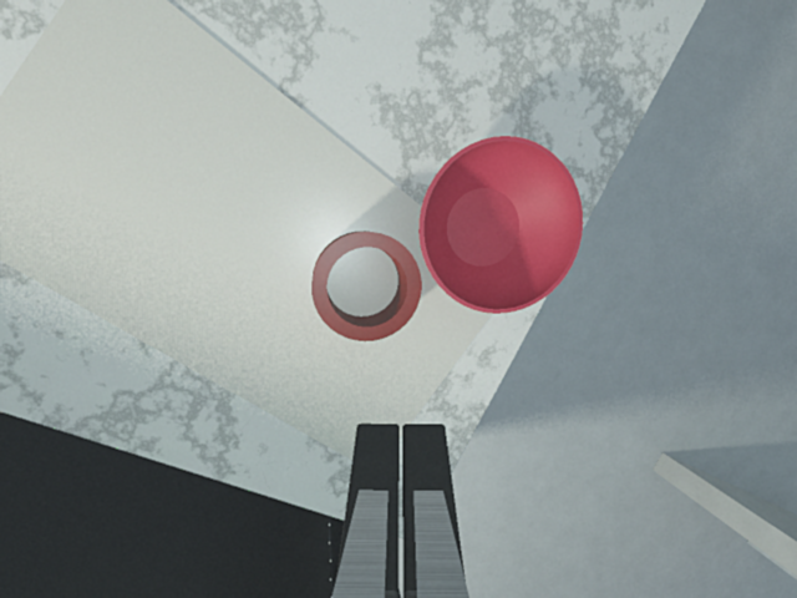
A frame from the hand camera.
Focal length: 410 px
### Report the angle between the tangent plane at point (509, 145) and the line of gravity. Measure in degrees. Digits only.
22

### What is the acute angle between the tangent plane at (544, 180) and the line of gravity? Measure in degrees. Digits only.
34

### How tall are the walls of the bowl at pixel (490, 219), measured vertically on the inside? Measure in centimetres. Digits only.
5.0

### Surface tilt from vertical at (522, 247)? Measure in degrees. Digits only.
52

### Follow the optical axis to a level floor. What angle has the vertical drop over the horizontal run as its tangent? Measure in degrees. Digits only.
75

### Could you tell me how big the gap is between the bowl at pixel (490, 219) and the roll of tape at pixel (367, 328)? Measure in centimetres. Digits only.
0.7

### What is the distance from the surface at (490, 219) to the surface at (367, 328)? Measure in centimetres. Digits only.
17.5

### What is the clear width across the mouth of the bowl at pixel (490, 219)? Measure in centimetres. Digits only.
15.7

